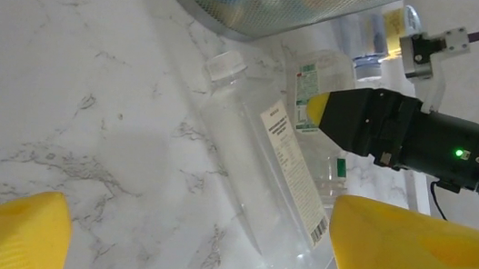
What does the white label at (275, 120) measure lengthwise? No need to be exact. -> Roughly 122 millimetres.
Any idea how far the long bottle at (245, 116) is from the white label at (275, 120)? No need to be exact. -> About 24 millimetres apart.
